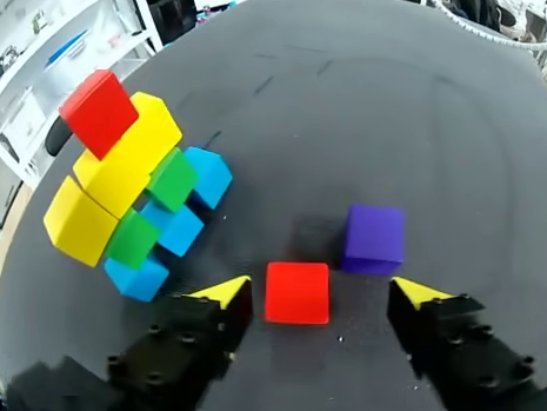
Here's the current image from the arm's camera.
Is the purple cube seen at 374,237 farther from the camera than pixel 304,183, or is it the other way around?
Pixel 304,183.
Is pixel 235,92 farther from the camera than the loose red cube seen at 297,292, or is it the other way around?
Pixel 235,92.
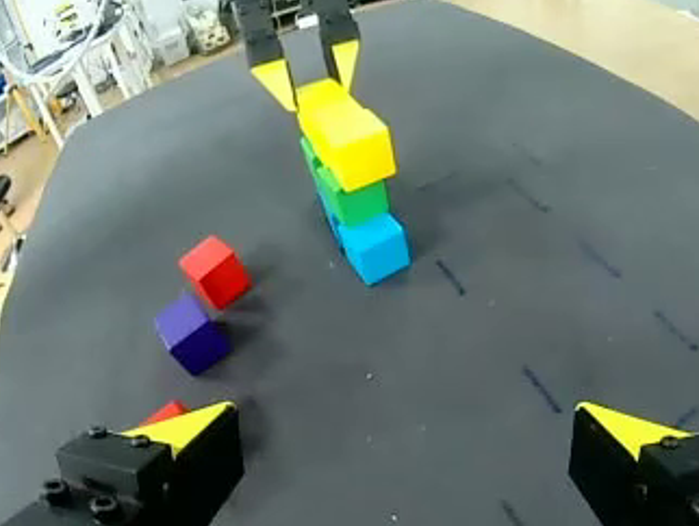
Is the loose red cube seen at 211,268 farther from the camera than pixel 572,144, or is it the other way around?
Pixel 572,144.
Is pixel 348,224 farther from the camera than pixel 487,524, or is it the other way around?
Pixel 348,224.
